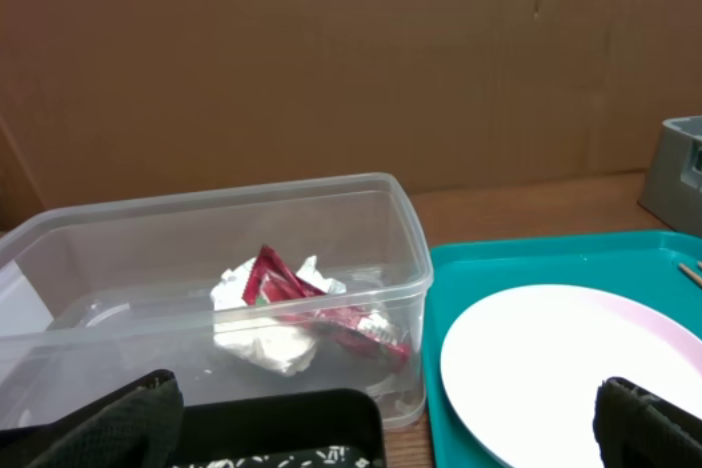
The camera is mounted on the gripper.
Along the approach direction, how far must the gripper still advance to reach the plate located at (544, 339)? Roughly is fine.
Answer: That'd be 20 centimeters.
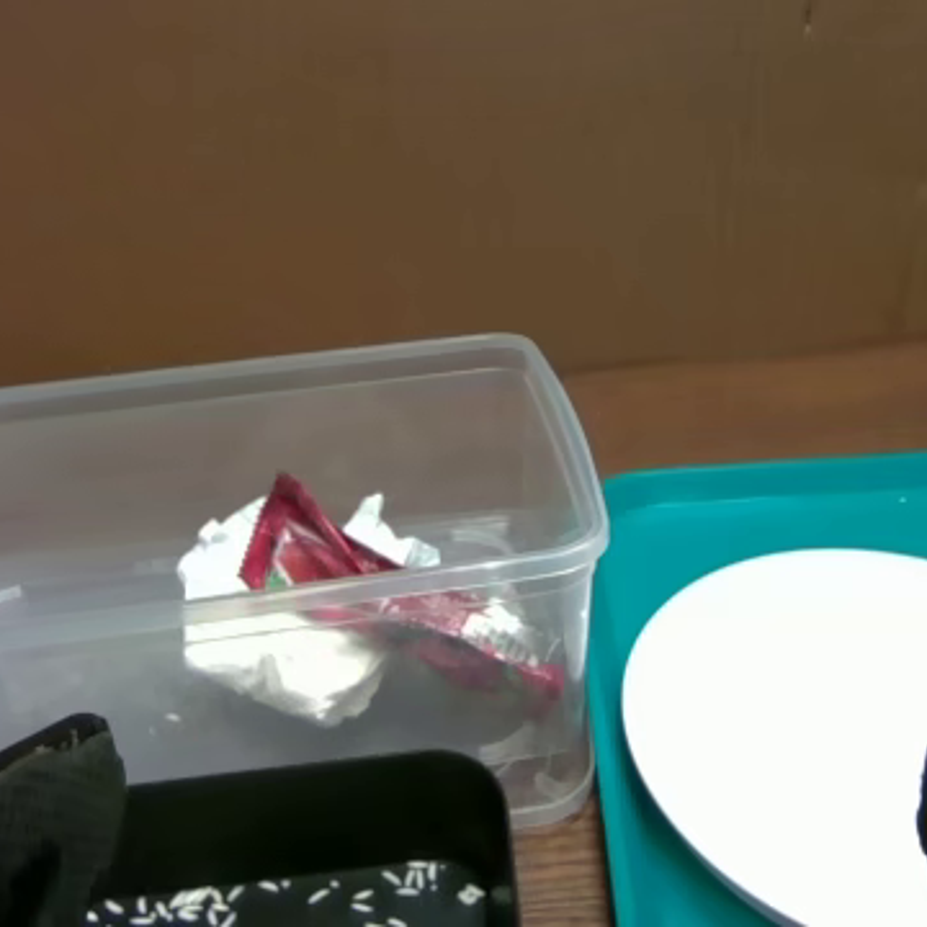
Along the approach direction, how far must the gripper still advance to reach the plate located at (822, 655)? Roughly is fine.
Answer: That'd be 20 centimeters.
